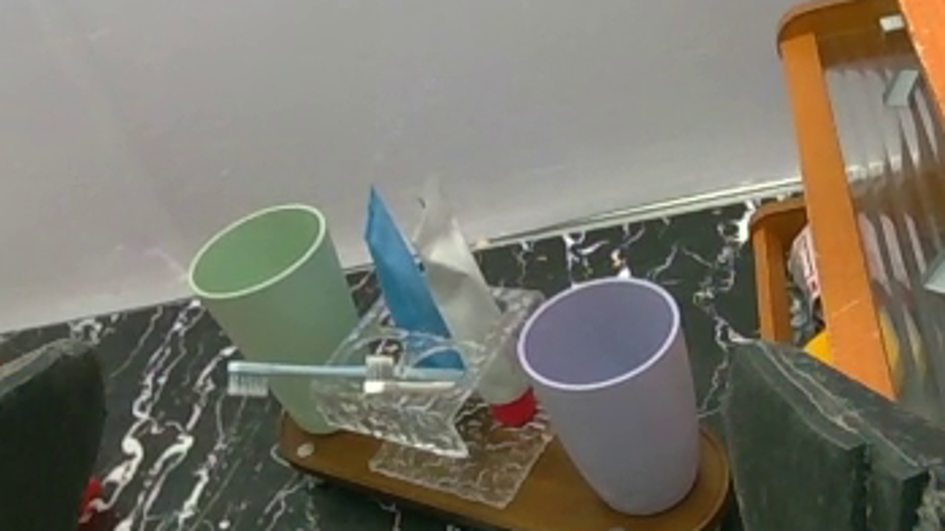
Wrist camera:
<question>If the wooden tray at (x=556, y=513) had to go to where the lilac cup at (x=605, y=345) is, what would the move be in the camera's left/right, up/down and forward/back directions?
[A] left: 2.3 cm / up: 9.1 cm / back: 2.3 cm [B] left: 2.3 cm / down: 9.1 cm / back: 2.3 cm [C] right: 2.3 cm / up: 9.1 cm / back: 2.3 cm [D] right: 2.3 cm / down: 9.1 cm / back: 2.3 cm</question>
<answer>[C]</answer>
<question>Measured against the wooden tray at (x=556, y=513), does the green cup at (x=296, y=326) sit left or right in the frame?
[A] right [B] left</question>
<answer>[B]</answer>
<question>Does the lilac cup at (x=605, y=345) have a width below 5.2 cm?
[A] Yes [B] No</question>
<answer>[B]</answer>
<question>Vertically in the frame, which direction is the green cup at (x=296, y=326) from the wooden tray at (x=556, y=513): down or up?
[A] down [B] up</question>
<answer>[B]</answer>
